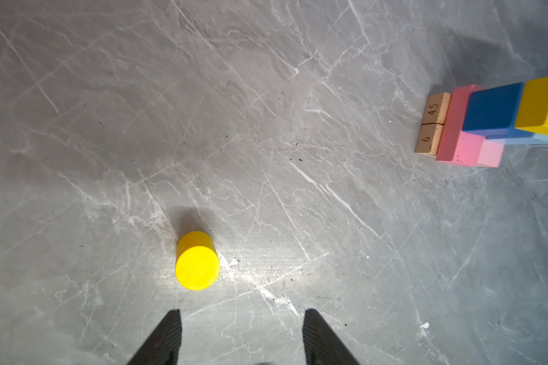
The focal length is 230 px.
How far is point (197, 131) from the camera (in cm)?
16.7
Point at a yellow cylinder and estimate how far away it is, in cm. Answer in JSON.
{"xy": [198, 261], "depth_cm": 15.2}
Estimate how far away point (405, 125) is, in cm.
21.1
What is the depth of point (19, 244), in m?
0.151
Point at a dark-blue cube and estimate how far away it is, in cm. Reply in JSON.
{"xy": [492, 109], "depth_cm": 17.2}
